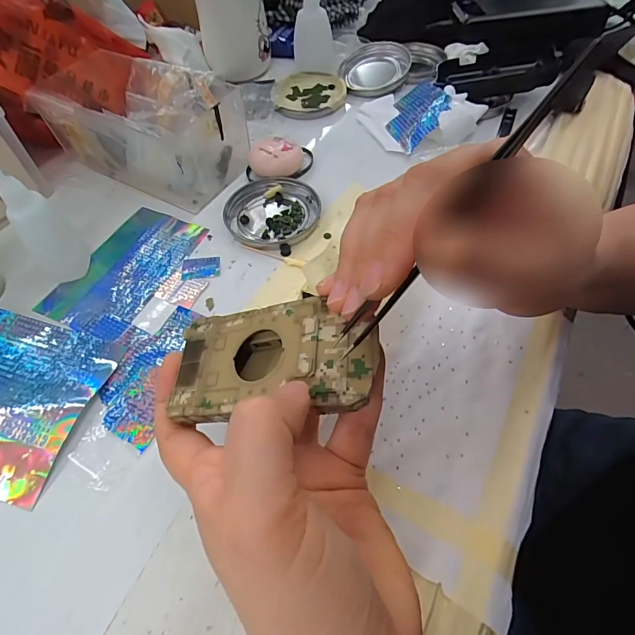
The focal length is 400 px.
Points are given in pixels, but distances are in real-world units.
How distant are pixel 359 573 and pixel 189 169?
30.7cm

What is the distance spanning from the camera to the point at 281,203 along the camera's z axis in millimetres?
346

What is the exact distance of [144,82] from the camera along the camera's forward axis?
0.359 meters

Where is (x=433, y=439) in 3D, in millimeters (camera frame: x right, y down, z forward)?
(65, 68, 231)

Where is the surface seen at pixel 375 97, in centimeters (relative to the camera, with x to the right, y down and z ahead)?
(6.2, -23.5, 42.6)

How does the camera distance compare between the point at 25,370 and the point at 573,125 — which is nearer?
the point at 25,370

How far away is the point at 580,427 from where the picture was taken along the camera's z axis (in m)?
0.390

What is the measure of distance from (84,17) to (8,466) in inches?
14.96

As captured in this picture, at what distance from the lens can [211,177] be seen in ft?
1.127

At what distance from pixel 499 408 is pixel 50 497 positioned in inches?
10.18

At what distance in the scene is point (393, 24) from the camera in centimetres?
46.3

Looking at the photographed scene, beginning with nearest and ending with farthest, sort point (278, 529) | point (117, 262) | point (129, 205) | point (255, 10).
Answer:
point (278, 529)
point (117, 262)
point (129, 205)
point (255, 10)

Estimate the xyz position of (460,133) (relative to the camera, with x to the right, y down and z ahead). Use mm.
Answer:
(130, -168, 367)

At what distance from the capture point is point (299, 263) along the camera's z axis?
30.4 cm

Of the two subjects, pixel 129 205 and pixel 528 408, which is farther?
pixel 129 205

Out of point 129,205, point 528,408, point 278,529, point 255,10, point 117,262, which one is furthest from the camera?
point 255,10

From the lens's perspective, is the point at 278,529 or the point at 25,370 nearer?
the point at 278,529

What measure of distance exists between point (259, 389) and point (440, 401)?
0.126 m

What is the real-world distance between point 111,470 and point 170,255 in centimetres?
16.3

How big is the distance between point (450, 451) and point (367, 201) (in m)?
0.147

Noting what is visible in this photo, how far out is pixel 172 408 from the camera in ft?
0.588

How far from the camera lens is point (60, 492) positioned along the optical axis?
0.727 ft

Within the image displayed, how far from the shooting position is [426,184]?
0.130 meters
